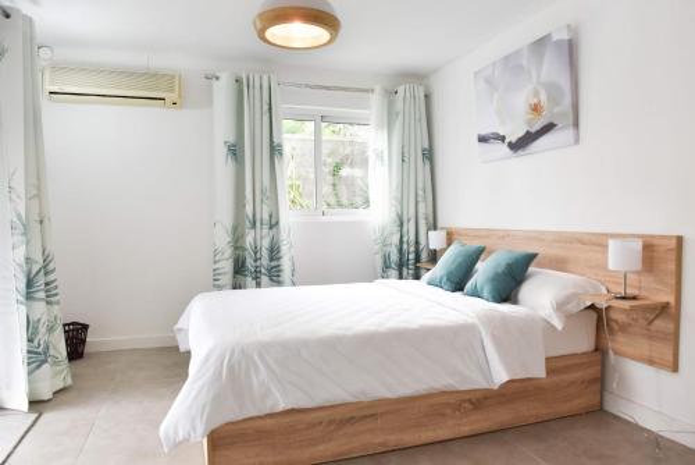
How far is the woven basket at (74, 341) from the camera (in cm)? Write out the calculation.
Opposite edges: (75, 321), (80, 359)
Real size ≈ 30.2 cm
Size in the image = √((80 - 75)² + (359 - 321)²) = 38 px
Focal length ≈ 470 px
Distance = focal length · real size / size in the image = 470 · 30.2 / 38 = 373.5 cm
